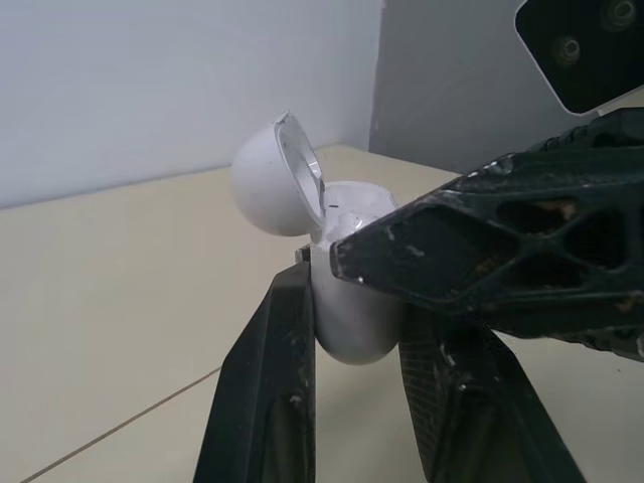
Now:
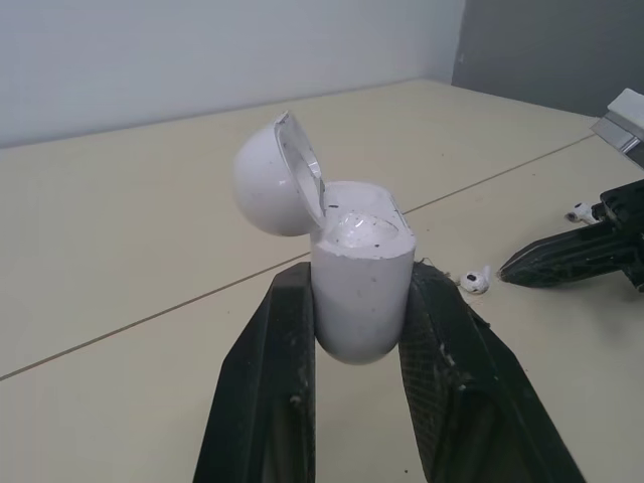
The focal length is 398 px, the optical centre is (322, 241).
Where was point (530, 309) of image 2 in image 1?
hidden
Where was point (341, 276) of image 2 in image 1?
moved
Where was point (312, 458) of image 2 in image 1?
on the gripper
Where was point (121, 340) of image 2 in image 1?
out of view
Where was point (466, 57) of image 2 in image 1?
[380, 125]
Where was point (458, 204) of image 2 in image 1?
hidden
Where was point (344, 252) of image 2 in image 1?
moved
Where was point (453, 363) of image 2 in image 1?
on the gripper
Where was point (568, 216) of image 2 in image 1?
hidden
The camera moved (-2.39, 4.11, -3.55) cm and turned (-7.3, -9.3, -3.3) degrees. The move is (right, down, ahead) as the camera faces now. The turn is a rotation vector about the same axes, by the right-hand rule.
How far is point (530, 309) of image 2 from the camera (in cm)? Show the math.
Same point in image 1: hidden, so can't triangulate
Estimated depth ≈ 24.6 cm
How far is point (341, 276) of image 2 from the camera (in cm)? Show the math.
Same point in image 1: it moved, so can't triangulate
Estimated depth ≈ 7.3 cm
